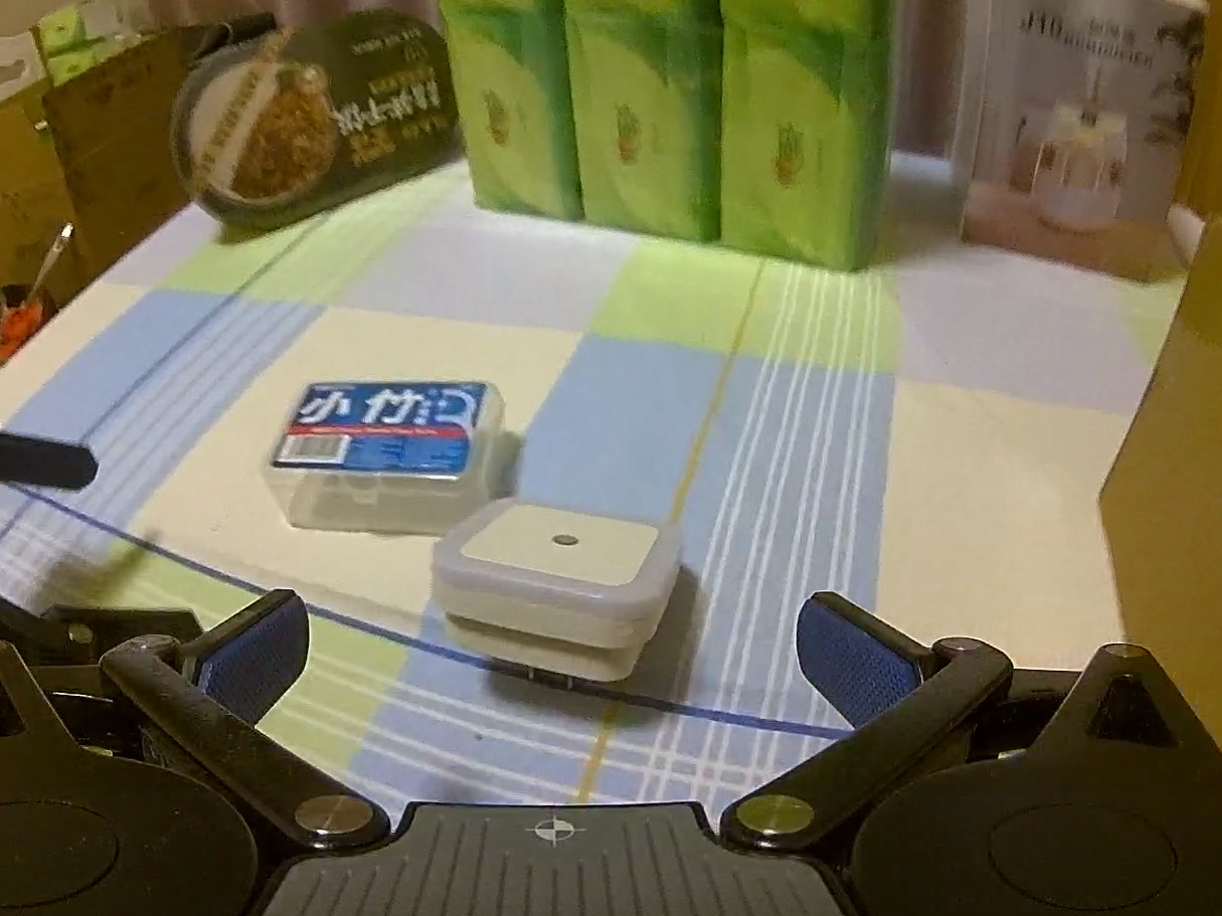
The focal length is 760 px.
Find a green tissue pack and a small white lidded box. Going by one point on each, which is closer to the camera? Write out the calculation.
Green tissue pack: at (657, 2), depth ≈ 32.7 cm
Small white lidded box: at (556, 584), depth ≈ 18.8 cm
Depths: 18.8 < 32.7
Closer: small white lidded box
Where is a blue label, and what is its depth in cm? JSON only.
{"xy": [387, 453], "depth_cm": 25.8}
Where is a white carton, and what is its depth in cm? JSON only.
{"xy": [1069, 115], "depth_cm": 31.4}
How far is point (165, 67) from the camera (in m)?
1.059
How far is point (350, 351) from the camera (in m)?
0.360
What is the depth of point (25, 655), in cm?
14.6
